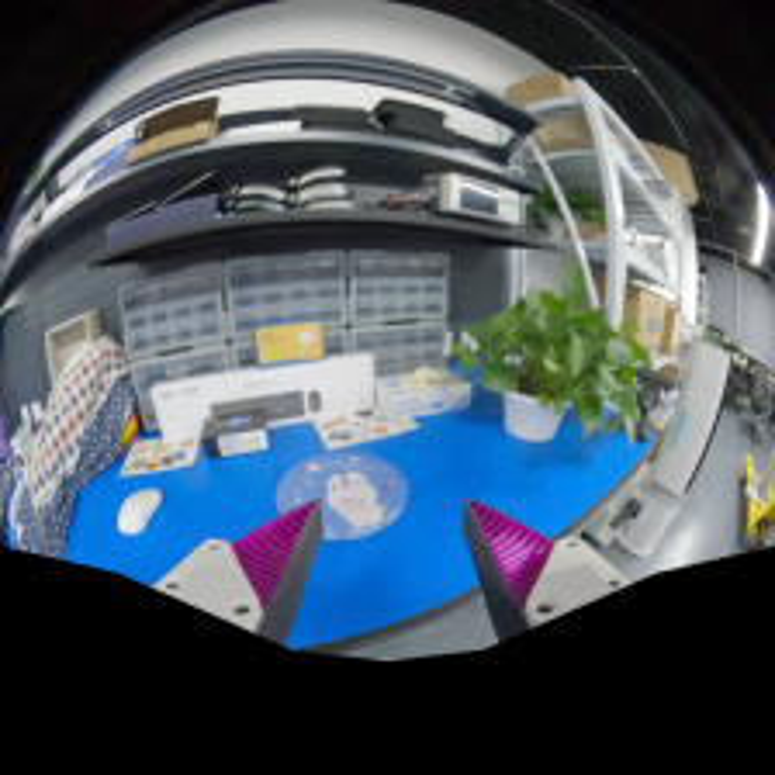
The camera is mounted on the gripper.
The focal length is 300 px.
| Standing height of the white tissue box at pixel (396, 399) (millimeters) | 69 |
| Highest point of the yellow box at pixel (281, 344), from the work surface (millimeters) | 223 |
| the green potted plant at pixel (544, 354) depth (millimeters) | 520 |
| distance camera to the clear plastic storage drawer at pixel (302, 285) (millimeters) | 639 |
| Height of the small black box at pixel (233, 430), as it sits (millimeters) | 56 |
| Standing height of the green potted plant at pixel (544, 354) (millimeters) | 320 |
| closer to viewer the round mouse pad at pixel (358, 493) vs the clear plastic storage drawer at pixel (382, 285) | round mouse pad |
